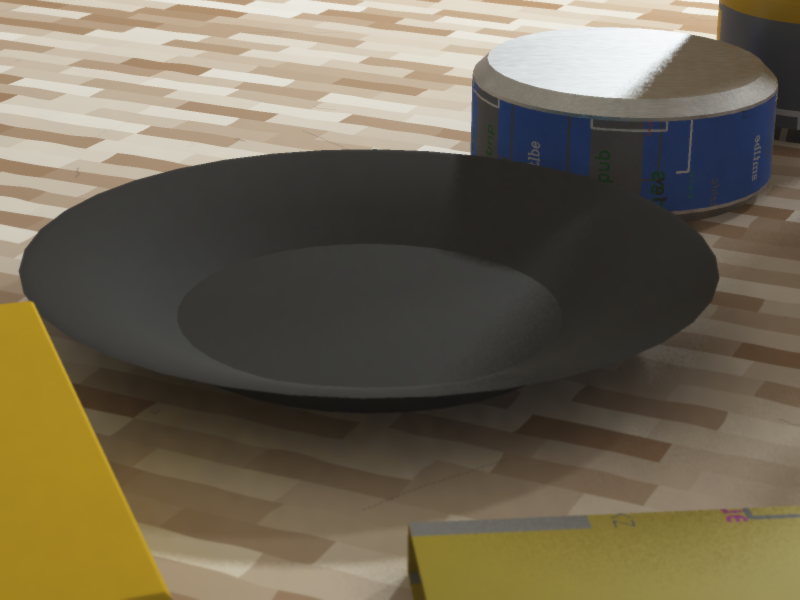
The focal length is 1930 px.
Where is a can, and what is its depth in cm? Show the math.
Position in the image: (632, 113)
Opposite edges: (472, 100), (773, 138)
Apparent size = √((773 - 472)² + (138 - 100)²) = 303 px
Actual size ≈ 8.3 cm
Depth = focal length × actual size / apparent size = 1930 × 8.3 / 303 = 52.9 cm
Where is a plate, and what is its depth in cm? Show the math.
Position in the image: (369, 276)
Opposite edges: (21, 281), (718, 281)
Apparent size = 718 - 21 = 697 px
Actual size ≈ 15.4 cm
Depth = focal length × actual size / apparent size = 1930 × 15.4 / 697 = 42.6 cm
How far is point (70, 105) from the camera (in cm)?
61.9
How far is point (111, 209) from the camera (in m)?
0.475
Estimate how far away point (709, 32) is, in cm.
71.6
